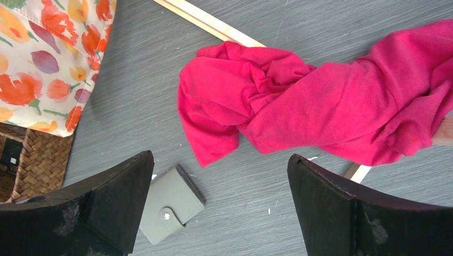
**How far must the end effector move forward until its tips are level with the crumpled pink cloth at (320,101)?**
About 9.9 cm.

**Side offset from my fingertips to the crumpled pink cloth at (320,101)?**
10.7 cm right, more or less.

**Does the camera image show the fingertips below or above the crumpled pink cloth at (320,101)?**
The fingertips appear below the crumpled pink cloth at (320,101) in the camera image.

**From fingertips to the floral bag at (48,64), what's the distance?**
My estimate: 21.8 cm.

